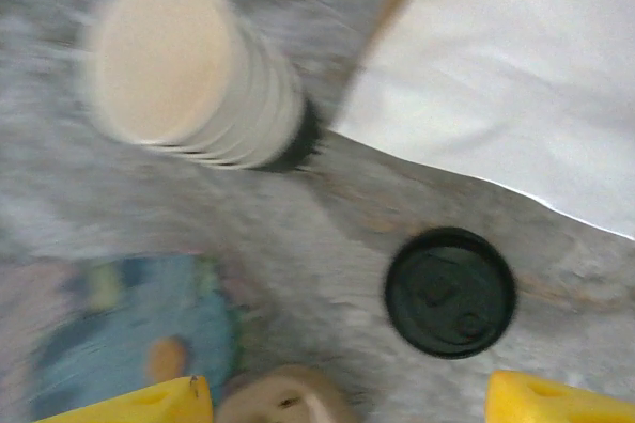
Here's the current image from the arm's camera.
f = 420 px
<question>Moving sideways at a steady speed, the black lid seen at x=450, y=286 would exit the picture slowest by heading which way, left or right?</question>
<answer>left</answer>
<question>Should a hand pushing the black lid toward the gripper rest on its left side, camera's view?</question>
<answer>no</answer>
